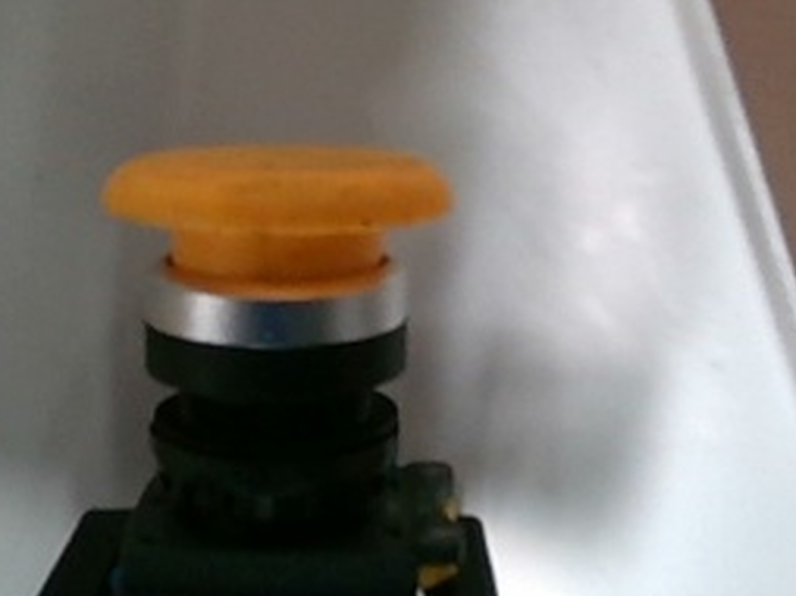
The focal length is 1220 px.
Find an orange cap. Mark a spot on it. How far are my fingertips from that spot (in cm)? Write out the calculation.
Where the fingertips would meet: at (288, 587), depth ≈ 16.4 cm
Orange cap: at (274, 221), depth ≈ 12.7 cm
Ahead = object depth - fingertip depth = 12.7 - 16.4 = -3.7 cm
Right of the fingertips ≈ 0.1 cm
Down from the fingertips ≈ -5.2 cm
Total distance = √(ahead² + right² + down²) = √((-3.7)² + 0.1² + (-5.2)²) = 6.4 cm
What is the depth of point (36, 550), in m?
0.169
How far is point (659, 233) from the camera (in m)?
0.167
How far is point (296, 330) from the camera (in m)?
0.127
